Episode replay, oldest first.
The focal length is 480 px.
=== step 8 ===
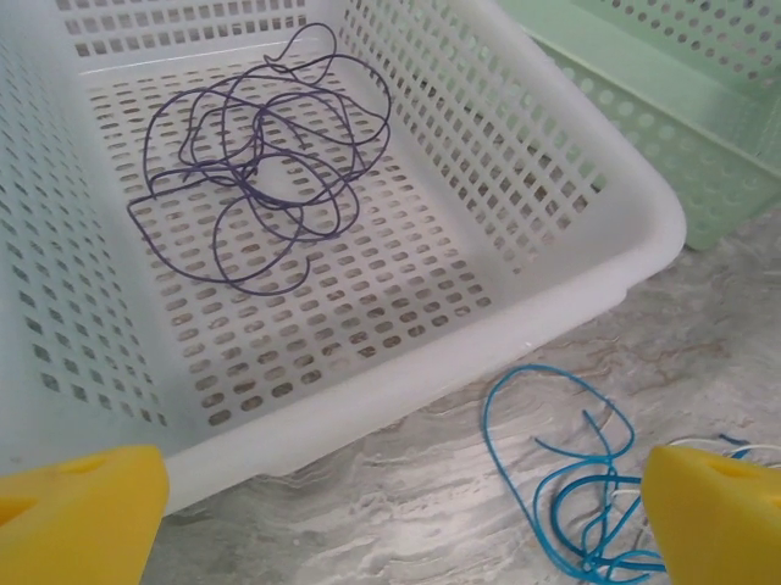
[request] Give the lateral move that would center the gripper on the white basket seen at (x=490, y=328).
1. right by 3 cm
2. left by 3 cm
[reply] 1.
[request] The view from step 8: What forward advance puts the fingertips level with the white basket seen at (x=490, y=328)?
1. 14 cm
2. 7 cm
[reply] 2.
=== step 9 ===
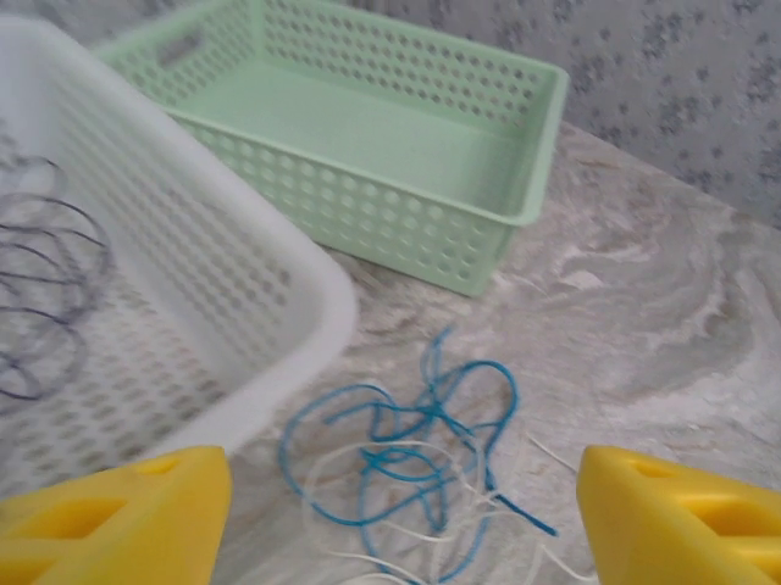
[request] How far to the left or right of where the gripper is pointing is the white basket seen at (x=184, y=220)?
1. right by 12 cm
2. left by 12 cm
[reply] 2.
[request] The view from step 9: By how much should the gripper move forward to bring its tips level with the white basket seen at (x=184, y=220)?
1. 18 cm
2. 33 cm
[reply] 1.
